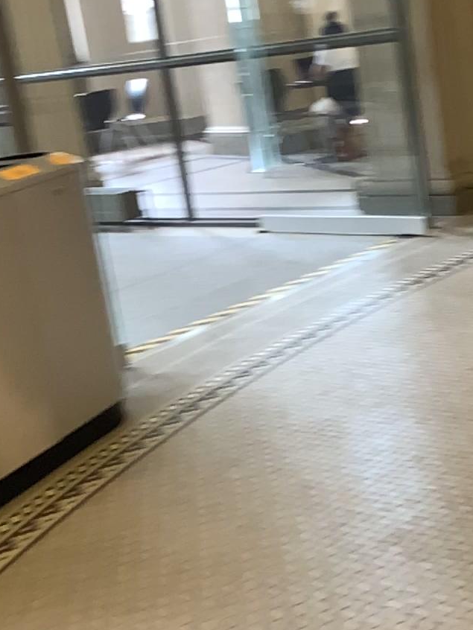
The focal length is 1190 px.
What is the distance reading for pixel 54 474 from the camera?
3984mm

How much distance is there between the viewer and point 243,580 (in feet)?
10.0

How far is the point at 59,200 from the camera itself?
4.08m

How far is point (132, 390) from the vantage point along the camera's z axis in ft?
15.5

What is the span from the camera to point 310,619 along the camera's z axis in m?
2.80

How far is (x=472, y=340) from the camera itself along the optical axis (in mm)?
4641

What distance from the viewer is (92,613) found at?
119 inches

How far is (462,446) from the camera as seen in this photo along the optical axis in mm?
3666

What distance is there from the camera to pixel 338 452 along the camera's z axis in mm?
3790
